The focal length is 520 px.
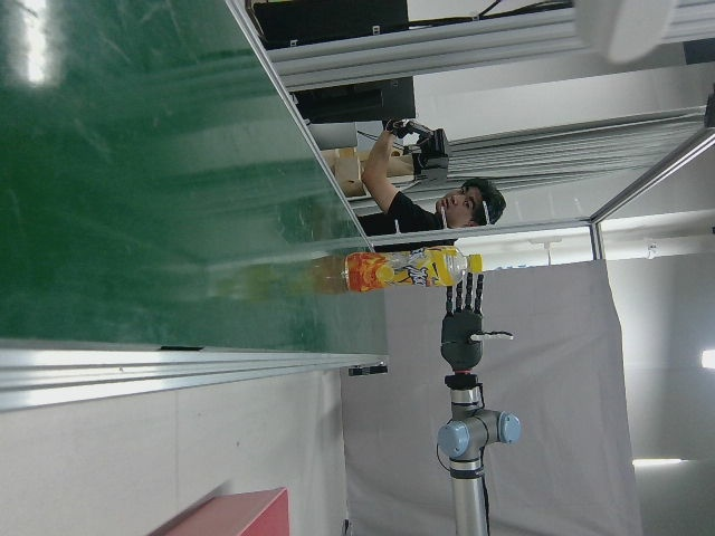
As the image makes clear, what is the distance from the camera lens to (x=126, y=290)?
0.696 feet

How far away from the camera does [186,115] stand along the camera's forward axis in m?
0.282

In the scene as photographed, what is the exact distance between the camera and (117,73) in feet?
0.718

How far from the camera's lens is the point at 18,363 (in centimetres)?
16.0

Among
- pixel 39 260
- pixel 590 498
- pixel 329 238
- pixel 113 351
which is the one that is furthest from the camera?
pixel 590 498

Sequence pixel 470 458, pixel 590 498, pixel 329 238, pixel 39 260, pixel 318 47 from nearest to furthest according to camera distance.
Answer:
pixel 39 260, pixel 318 47, pixel 329 238, pixel 470 458, pixel 590 498

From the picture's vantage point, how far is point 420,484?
5.662ft

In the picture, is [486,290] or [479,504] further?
[486,290]

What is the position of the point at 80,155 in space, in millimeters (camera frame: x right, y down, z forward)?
(-103, -41, 190)

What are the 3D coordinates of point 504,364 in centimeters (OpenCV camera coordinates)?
(48.8, 32.6, 173.0)

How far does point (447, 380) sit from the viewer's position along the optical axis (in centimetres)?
138.8

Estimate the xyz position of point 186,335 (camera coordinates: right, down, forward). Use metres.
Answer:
(-0.087, 0.034, 0.260)

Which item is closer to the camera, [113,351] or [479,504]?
[113,351]

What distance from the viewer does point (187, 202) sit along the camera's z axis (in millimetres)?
274

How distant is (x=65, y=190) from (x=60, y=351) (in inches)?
2.20

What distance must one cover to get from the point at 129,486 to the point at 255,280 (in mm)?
329

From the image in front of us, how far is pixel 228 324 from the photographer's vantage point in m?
0.317

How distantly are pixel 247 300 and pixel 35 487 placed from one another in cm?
25.4

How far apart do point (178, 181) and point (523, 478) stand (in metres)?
1.699

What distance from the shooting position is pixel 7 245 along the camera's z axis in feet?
0.504

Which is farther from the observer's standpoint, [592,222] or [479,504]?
[592,222]

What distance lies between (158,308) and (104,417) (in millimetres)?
353

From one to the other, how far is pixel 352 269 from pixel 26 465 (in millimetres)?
551
